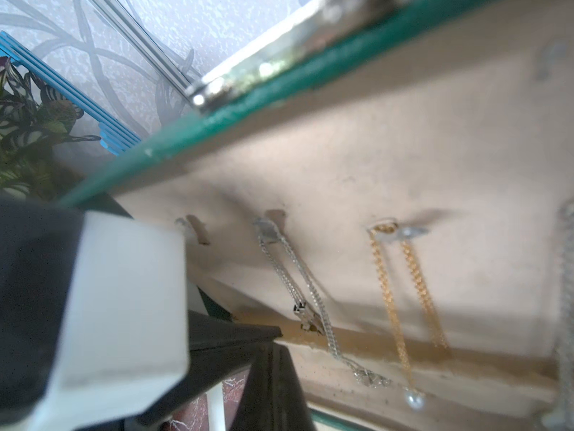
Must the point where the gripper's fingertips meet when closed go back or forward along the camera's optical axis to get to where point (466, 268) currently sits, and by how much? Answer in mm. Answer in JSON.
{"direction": "back", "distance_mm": 17}

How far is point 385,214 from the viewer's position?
71 millimetres

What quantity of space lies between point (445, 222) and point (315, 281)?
0.059 m

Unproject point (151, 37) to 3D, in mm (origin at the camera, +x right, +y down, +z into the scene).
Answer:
(-321, -389, 551)

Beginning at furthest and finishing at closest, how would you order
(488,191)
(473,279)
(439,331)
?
(439,331), (473,279), (488,191)

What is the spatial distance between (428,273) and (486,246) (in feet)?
0.060

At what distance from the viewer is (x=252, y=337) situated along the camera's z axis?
128mm

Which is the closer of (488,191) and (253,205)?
(488,191)

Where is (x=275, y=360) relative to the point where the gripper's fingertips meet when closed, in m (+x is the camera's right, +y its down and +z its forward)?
(0.002, -0.005, -0.013)

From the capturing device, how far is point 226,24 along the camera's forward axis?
46.9cm

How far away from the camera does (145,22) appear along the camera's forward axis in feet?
1.705

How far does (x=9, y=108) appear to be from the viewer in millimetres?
246

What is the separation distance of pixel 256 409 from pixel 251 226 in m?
0.055

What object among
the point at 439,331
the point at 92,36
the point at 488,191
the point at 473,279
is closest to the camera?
the point at 488,191

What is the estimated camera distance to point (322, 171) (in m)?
0.067

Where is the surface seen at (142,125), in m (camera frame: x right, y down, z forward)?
(-0.365, -0.211, 0.587)

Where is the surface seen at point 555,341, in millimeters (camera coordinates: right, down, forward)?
(90, 40, 87)

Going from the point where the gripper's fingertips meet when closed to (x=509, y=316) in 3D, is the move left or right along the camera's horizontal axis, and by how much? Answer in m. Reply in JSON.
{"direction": "right", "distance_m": 0.080}

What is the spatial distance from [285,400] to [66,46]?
2.299 ft

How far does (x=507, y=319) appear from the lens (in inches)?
3.45

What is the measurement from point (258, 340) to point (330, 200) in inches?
3.64

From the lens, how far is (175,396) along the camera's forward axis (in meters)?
0.096

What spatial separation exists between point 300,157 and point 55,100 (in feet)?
1.349

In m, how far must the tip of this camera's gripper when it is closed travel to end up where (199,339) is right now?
0.039

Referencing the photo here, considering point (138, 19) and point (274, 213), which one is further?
point (138, 19)

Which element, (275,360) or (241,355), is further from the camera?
(241,355)

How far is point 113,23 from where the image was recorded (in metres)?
0.511
